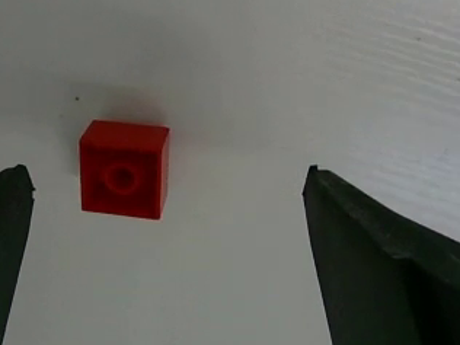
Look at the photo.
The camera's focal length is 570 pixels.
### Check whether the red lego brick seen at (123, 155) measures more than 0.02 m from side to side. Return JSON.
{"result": true}

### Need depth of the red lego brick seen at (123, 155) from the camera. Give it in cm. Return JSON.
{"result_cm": 21.4}

